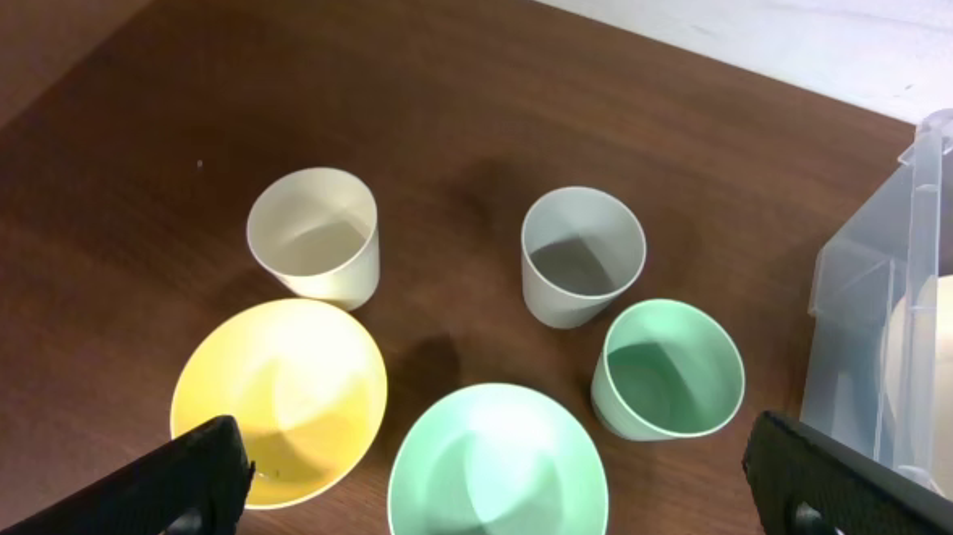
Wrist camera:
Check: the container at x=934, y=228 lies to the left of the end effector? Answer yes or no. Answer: no
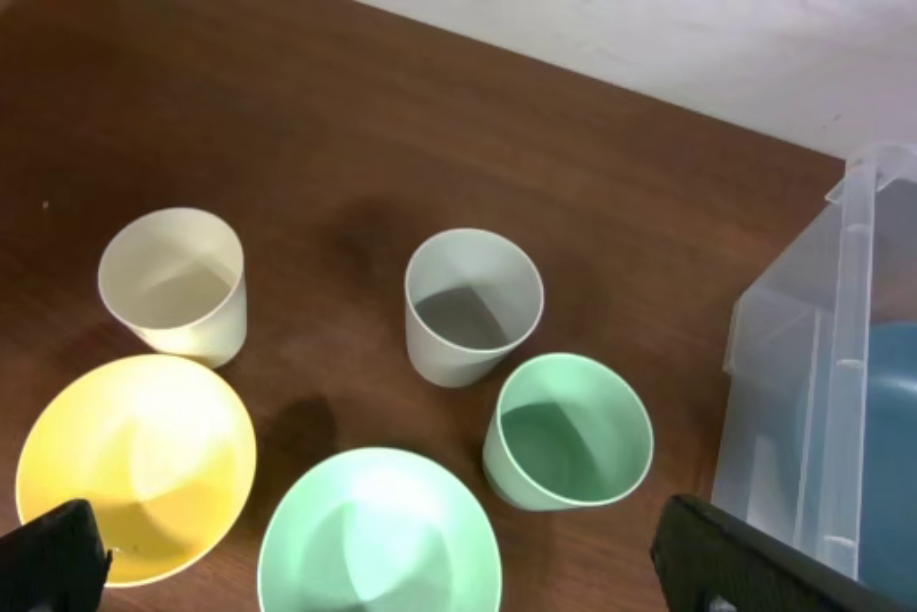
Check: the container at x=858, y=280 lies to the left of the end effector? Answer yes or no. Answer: no
